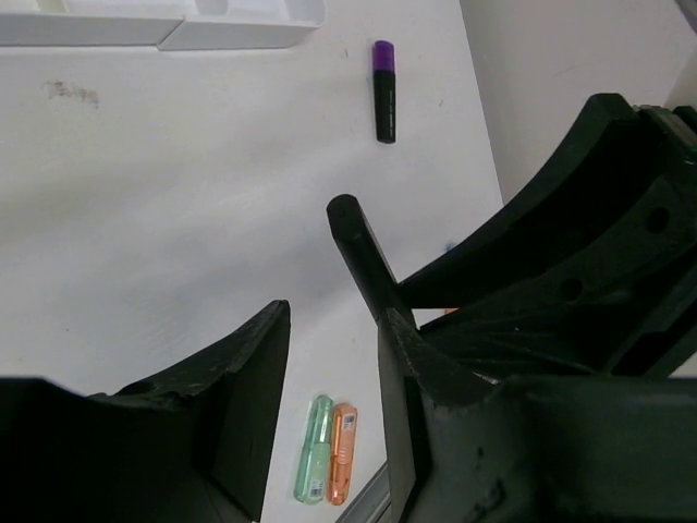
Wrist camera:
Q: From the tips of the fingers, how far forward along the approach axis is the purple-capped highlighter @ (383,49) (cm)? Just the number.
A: 37.8
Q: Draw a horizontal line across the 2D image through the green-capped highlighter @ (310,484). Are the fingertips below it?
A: no
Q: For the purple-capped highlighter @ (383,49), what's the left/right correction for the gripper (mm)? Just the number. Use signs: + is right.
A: +40
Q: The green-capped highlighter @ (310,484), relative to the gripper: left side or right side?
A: left
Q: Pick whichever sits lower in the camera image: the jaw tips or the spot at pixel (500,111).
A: the jaw tips
